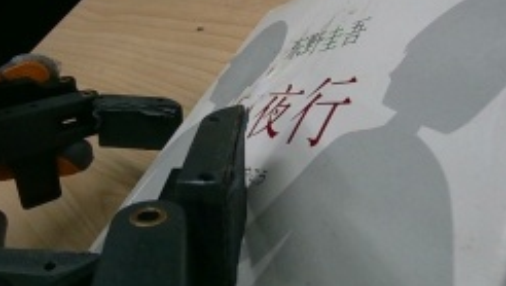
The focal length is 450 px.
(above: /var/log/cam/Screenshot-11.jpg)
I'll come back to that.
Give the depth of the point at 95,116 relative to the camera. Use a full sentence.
From where the picture was taken, the point at 95,116 is about 0.199 m away.
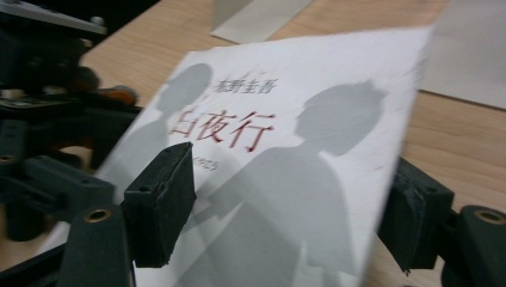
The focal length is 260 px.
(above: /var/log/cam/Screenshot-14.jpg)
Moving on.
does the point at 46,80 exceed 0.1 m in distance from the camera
Yes.
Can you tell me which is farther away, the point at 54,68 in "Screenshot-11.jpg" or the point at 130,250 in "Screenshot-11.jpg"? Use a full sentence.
Seen from the camera, of the point at 54,68 in "Screenshot-11.jpg" and the point at 130,250 in "Screenshot-11.jpg" the further one is the point at 54,68 in "Screenshot-11.jpg".
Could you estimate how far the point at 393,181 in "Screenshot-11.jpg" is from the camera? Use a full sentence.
The point at 393,181 in "Screenshot-11.jpg" is at a depth of 0.073 m.
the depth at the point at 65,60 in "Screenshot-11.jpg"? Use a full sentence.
The distance from the camera to the point at 65,60 in "Screenshot-11.jpg" is 0.408 m.
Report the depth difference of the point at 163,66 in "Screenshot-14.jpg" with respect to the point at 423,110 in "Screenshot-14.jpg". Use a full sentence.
From the camera, the point at 163,66 in "Screenshot-14.jpg" is more distant than the point at 423,110 in "Screenshot-14.jpg" by 0.153 m.
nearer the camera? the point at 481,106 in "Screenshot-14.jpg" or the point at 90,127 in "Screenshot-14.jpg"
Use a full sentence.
Of the point at 481,106 in "Screenshot-14.jpg" and the point at 90,127 in "Screenshot-14.jpg", the lower depth value goes to the point at 481,106 in "Screenshot-14.jpg".
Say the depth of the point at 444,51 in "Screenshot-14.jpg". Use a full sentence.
Seen from the camera, the point at 444,51 in "Screenshot-14.jpg" lies at a depth of 0.188 m.
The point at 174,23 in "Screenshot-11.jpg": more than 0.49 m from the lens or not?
No.
